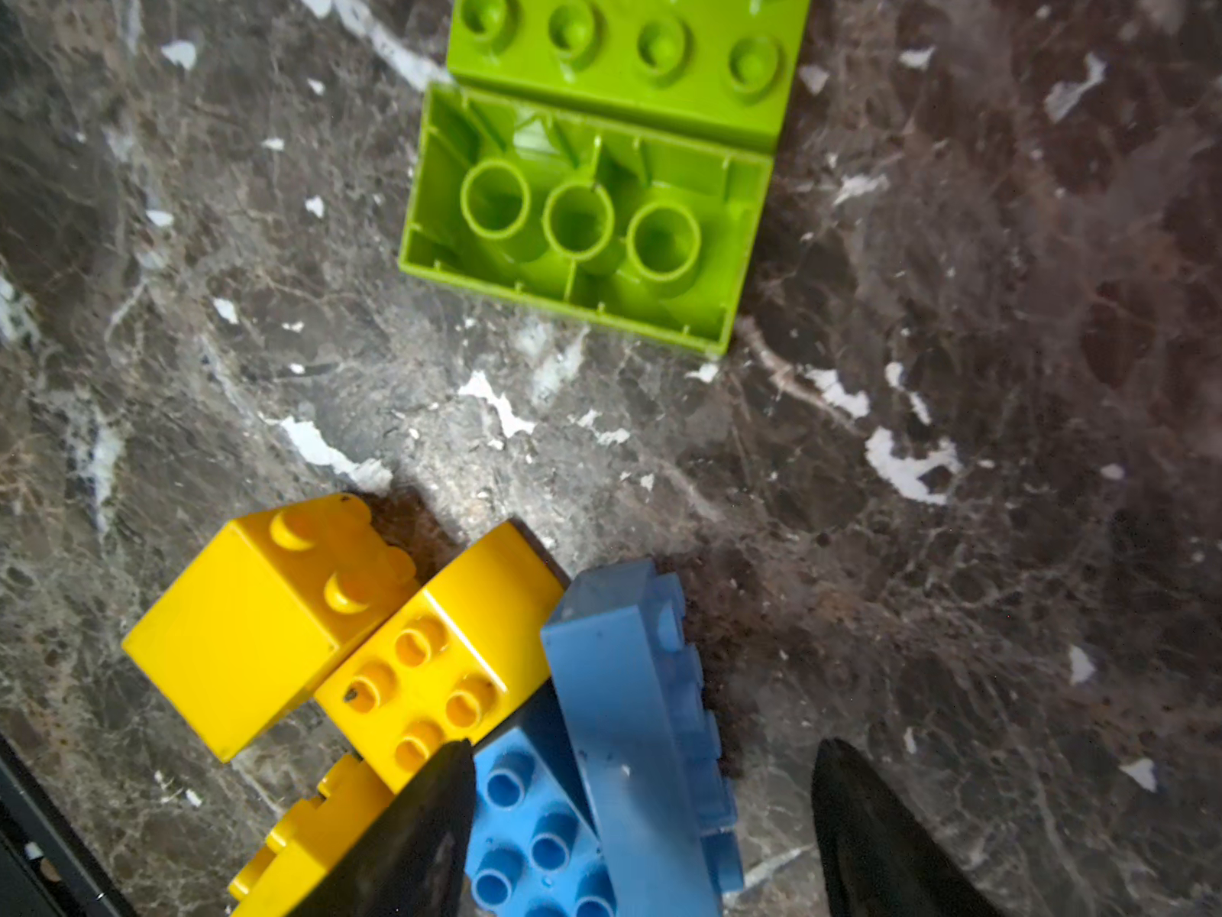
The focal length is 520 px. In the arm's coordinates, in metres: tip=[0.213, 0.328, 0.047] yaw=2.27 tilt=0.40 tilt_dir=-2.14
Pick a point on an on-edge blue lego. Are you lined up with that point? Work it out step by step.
On-edge blue lego: pixel (626, 676)
Spot straight below the gripper: (635, 761)
Gap right in the image ≈ -0.001 m
Gap up in the image ≈ 0.015 m
Image right, in the arm's axes = (cos(yaw), sin(yaw)) = (cos(2.27), sin(2.27)) = (-0.644, 0.765)
Image up, in the arm's axes = (-sin(yaw), cos(yaw)) = (-0.765, -0.644)
Move = gap right * image right + gap up * image up = -0.001 * (-0.644, 0.765) + 0.015 * (-0.765, -0.644) = (-0.011, -0.010) m
Goal = tip + move = (0.213, 0.328) + (-0.011, -0.010) = (0.202, 0.318) m
Length of the move = sqrt((-0.011)^2 + (-0.010)^2) = 0.015 m
Lined up (within 0.02 m)? 0.015 < 0.02, so yes
